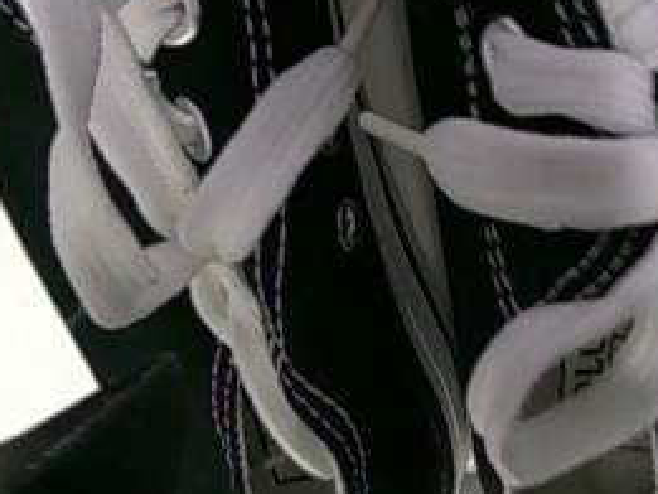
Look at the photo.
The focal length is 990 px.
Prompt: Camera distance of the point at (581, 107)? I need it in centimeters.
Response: I'd say 11 centimeters.

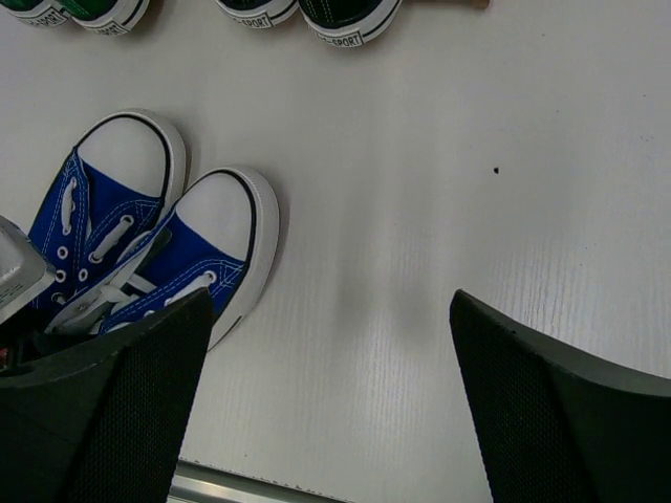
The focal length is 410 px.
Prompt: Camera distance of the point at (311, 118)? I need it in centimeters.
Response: I'd say 31 centimeters.

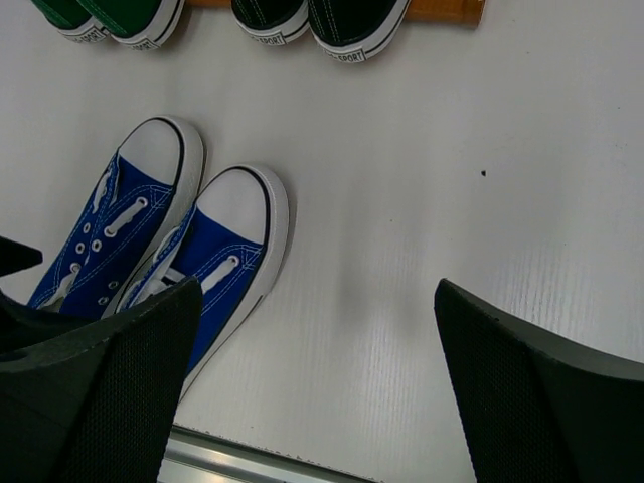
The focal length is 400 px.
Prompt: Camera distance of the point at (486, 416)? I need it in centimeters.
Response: I'd say 10 centimeters.

